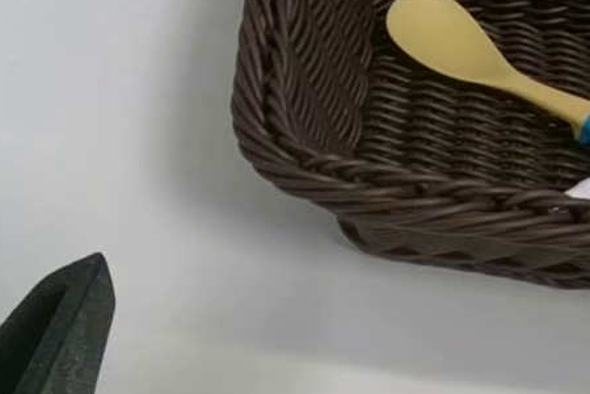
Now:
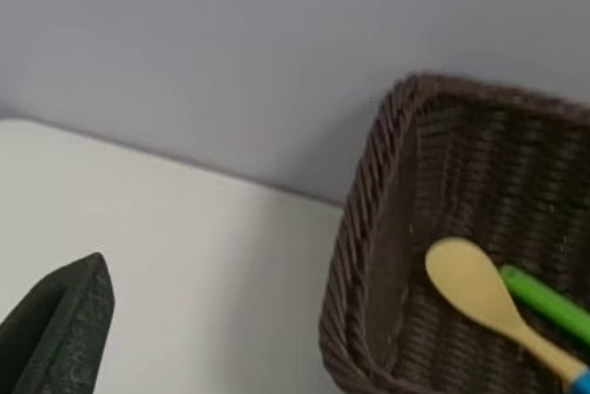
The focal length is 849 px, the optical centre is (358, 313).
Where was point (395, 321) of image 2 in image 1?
[355, 88]
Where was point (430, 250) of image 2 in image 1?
[391, 4]
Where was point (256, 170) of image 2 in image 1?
out of view
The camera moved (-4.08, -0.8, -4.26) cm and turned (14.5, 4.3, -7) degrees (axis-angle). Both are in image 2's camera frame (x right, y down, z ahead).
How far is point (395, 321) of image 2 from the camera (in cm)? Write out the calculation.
Match in image 1: (355, 88)
Lens distortion: small
Corrected for the turn = (355, 88) rotated by (-14.5, -4.3, 7) degrees = (306, 305)
Parallax in x = 306 − 395 = -89 px
Pixels from centre = 306 − 358 = -52 px
Depth = (focal length × move right − pixels from centre × move ahead) ÷ parallax = (849 × (-4.08) − (-52) × (-4.26)) ÷ (-89) = (-3463.92 − 221.52) ÷ (-89) = -3685.44 ÷ (-89) = 41.4 cm
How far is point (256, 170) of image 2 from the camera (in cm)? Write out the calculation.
Match in image 1: out of view, so can't triangulate
Depth by eye ≈ 49.1 cm
